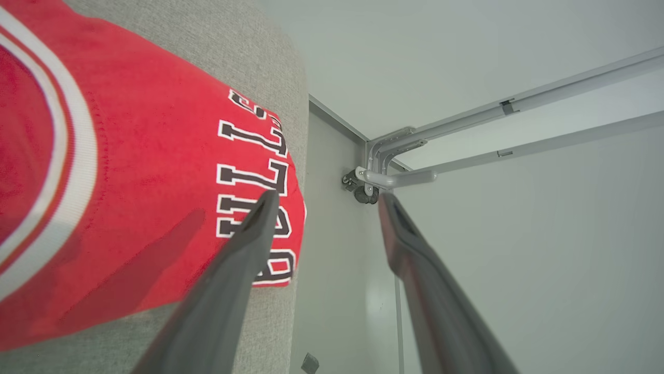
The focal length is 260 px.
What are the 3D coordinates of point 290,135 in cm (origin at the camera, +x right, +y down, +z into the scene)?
(-4.1, -4.9, 26.1)

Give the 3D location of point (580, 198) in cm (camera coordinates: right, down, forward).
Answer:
(56.8, 3.6, 55.4)

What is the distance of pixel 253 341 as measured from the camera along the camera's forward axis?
18.2 centimetres

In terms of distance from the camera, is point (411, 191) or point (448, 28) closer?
point (448, 28)

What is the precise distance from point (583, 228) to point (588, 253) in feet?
0.174

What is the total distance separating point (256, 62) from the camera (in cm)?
23.4

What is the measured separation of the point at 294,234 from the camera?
0.671ft

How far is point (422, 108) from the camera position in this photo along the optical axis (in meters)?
0.744

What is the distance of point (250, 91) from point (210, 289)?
195 millimetres

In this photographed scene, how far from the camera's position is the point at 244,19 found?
0.237 meters

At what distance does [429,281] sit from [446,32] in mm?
609

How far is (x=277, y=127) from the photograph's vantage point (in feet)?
0.658

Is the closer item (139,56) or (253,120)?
(139,56)

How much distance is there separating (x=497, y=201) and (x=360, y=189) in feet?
1.284

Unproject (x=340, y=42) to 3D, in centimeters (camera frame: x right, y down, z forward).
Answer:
(2.2, -31.3, 56.5)

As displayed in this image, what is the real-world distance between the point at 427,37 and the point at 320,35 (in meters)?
0.230

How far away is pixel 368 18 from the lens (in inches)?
20.09

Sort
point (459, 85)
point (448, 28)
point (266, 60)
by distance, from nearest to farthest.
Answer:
point (266, 60)
point (448, 28)
point (459, 85)

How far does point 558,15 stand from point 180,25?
0.652 meters

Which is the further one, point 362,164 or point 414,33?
point 362,164

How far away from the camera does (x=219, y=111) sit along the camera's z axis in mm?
159

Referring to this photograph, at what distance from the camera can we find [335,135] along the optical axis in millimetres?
805

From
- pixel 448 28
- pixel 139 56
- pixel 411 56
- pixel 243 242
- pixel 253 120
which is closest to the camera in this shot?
pixel 243 242
